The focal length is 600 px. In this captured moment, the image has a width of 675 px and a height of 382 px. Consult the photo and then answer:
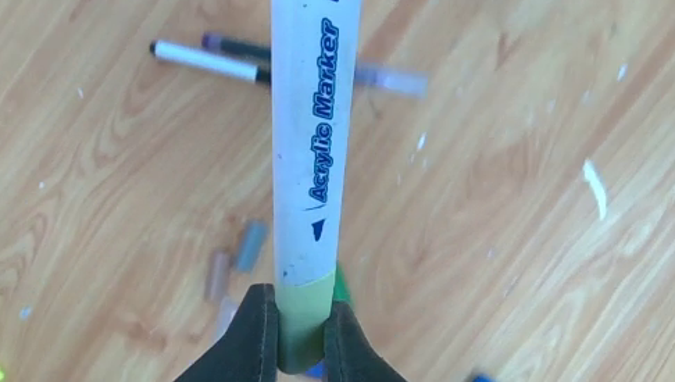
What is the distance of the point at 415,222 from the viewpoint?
367 mm

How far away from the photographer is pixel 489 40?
1.235 ft

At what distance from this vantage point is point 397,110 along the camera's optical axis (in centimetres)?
37.4

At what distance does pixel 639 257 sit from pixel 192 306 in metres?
0.271

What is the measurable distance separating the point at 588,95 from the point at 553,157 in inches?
1.69

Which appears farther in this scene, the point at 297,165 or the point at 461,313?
the point at 461,313

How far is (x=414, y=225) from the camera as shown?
36.7 centimetres

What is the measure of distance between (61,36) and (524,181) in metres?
0.307

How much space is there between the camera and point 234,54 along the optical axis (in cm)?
37.9

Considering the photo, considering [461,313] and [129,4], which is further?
[129,4]

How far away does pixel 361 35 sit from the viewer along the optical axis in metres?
0.391

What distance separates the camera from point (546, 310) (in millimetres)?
359

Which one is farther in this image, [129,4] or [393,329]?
[129,4]

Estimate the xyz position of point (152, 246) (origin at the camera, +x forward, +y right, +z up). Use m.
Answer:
(0.371, -0.117, -0.035)

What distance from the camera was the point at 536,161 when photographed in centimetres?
36.8

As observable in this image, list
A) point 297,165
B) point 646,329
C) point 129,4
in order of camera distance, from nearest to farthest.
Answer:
point 297,165 < point 646,329 < point 129,4

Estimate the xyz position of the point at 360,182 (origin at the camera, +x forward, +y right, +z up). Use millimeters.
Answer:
(371, 13, 4)

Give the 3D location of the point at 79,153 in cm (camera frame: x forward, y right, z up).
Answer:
(37.9, -16.6, 2.4)

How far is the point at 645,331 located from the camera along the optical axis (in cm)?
35.6

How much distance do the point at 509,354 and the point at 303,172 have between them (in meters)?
0.299

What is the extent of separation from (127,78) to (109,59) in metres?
0.018

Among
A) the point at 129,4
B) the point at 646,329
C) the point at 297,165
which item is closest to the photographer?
the point at 297,165

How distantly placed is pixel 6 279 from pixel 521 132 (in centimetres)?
33.7
